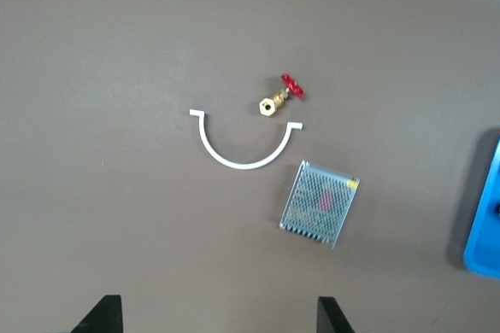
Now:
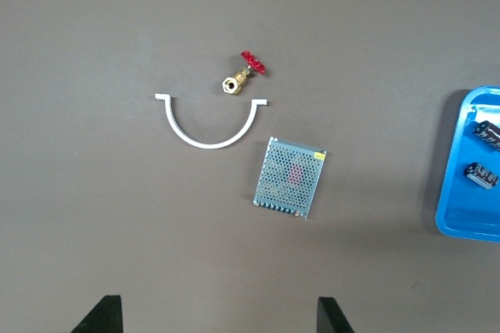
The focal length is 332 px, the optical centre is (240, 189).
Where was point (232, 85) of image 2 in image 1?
[268, 107]
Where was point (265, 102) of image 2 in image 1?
[300, 126]
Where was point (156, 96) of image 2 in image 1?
[191, 111]
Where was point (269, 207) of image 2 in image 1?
[296, 231]
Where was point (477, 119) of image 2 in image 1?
out of view
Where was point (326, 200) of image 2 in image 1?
[353, 228]
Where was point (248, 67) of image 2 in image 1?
[286, 90]
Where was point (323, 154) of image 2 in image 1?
[356, 182]
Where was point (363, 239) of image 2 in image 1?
[388, 270]
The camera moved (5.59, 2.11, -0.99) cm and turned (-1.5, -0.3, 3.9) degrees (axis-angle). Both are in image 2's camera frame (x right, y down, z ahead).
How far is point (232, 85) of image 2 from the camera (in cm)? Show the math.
Same point in image 1: (268, 107)
Lens distortion: small
Corrected for the turn = (268, 107) rotated by (1.5, 0.3, -3.9) degrees = (264, 96)
Parallax in x = 264 - 232 = 32 px
Pixels from centre = 264 - 240 = 24 px
Depth = (focal length * move right - pixels from centre * move ahead) / parallax = (332 * 5.59 - 24 * (-0.99)) / 32 = (1855.88 - (-23.76)) / 32 = 1879.64 / 32 = 58.7 cm
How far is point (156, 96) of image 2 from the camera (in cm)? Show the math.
Same point in image 1: (191, 111)
Lens distortion: small
Corrected for the turn = (191, 111) rotated by (1.5, 0.3, -3.9) degrees = (187, 105)
Parallax in x = 187 - 156 = 31 px
Pixels from centre = 187 - 240 = -53 px
Depth = (focal length * move right - pixels from centre * move ahead) / parallax = (332 * 5.59 - (-53) * (-0.99)) / 31 = (1855.88 - 52.47) / 31 = 1803.41 / 31 = 58.2 cm
